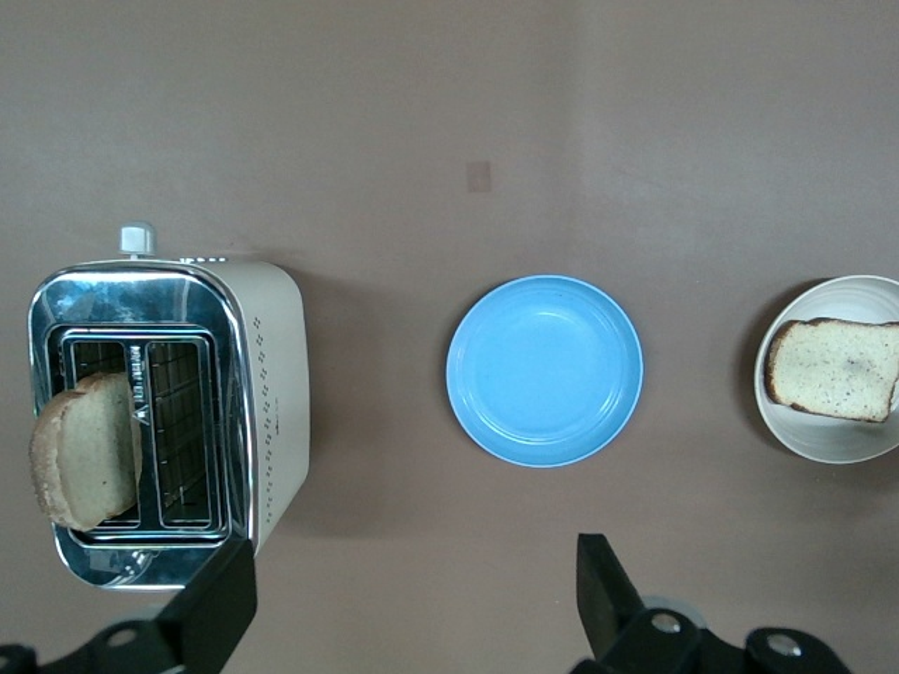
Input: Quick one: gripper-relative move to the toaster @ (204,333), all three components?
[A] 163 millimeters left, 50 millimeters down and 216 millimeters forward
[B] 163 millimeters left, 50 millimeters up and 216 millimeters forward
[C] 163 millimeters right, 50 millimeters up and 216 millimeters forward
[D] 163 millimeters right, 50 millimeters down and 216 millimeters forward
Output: B
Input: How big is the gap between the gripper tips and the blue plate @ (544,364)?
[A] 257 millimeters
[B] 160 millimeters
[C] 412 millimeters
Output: C
